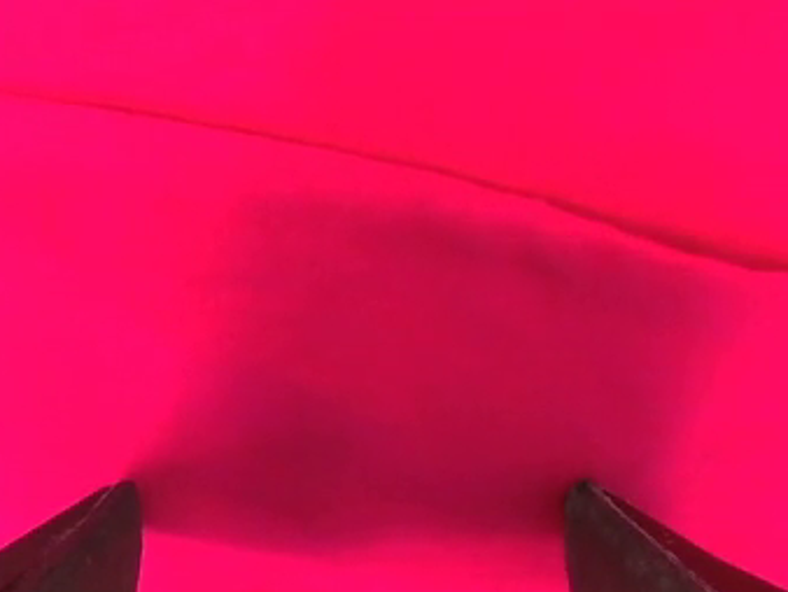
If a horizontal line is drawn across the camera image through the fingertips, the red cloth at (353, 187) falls above it.
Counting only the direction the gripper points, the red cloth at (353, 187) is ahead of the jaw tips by 2.3 centimeters.
